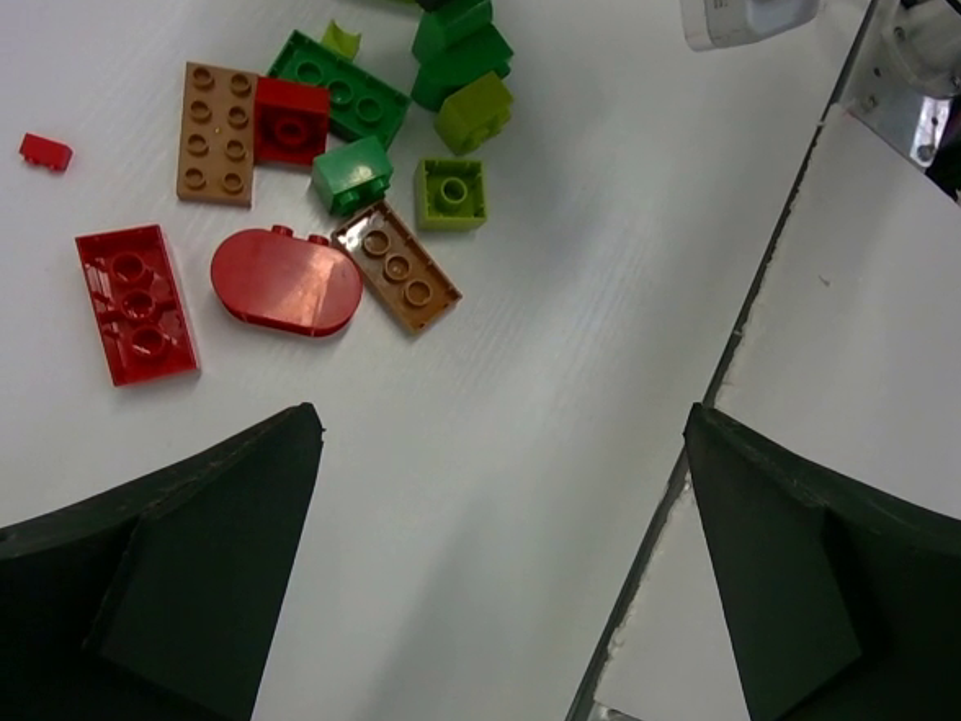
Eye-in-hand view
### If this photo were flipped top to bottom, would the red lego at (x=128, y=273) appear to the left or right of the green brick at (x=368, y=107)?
left

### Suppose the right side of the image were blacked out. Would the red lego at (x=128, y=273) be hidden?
no

